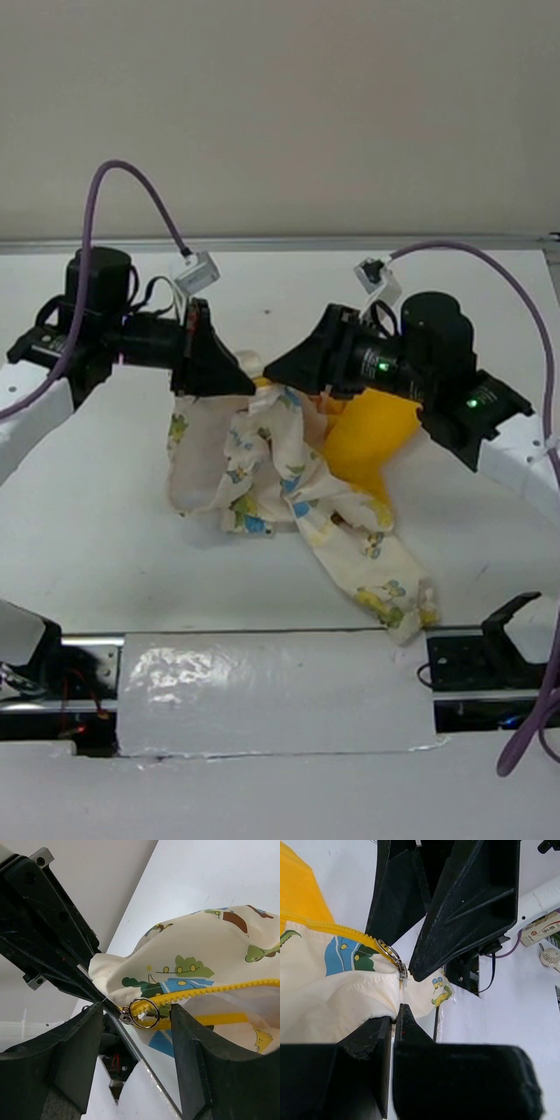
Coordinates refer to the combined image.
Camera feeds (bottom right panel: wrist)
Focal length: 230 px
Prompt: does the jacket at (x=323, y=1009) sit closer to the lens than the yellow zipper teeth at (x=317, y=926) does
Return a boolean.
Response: true

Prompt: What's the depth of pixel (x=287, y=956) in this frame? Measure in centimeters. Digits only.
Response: 18.4

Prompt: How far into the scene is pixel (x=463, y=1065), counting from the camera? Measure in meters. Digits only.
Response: 0.033

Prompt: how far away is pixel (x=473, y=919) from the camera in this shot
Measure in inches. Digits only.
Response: 5.9

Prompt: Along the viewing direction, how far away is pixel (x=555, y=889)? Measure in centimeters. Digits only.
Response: 43.0

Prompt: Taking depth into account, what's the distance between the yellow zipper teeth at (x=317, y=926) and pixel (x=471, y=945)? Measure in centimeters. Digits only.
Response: 12.0

